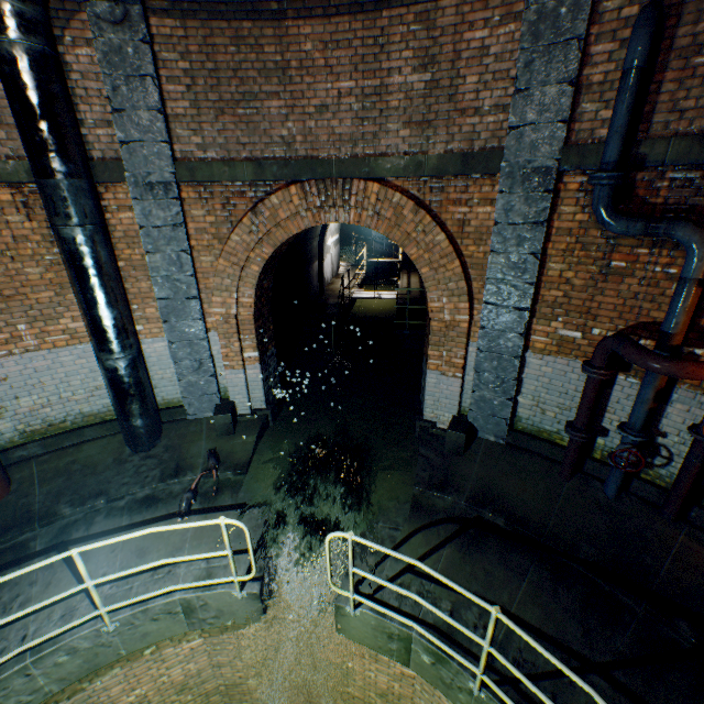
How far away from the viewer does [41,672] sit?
383 centimetres

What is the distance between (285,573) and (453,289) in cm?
488

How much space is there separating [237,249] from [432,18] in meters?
4.15

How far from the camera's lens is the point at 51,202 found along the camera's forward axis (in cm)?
467

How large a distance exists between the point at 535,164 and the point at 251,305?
4.87m

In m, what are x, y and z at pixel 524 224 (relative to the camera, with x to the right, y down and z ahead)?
(2.33, -1.72, 4.76)

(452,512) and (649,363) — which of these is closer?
(649,363)

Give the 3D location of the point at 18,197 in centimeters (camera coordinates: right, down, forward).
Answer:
(-469, -217, 495)

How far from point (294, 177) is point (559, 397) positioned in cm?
536

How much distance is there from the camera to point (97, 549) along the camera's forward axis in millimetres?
4887

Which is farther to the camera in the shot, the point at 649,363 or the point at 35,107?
the point at 35,107

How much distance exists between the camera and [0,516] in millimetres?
5246

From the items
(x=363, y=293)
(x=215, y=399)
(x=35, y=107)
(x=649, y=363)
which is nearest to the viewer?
(x=649, y=363)

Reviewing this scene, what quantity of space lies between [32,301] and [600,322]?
328 inches

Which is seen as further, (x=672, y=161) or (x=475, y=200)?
(x=475, y=200)

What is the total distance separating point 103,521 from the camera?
17.4ft

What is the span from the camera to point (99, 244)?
509 centimetres

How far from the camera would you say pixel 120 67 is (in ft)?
15.4

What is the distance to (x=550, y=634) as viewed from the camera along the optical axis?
12.6 feet

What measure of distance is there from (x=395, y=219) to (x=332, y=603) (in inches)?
218

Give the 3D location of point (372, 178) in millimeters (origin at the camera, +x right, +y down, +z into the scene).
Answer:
(315, -2686, 5457)

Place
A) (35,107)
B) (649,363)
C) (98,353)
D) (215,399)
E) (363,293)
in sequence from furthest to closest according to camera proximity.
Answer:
(363,293)
(215,399)
(98,353)
(35,107)
(649,363)

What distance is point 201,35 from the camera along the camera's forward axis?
4867mm
